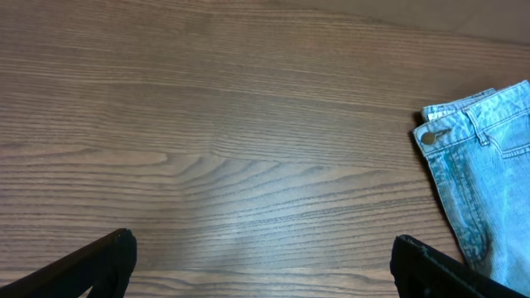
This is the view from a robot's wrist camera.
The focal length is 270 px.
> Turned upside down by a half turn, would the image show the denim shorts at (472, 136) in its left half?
yes
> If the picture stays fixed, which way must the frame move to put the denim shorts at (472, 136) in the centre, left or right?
right
